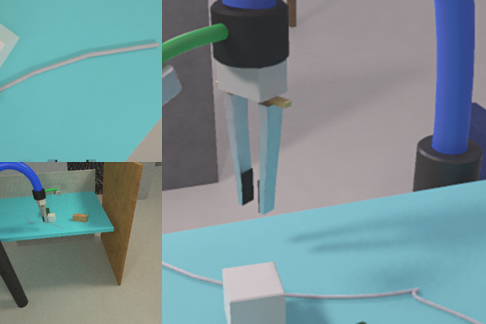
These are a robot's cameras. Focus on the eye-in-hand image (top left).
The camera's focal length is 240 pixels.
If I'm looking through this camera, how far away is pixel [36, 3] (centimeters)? 20 centimeters
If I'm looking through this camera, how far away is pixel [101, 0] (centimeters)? 20 centimeters
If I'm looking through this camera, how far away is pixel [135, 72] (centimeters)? 21 centimeters
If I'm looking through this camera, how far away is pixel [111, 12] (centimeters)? 20 centimeters
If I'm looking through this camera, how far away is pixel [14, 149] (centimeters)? 23 centimeters
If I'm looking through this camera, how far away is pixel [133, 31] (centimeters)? 20 centimeters
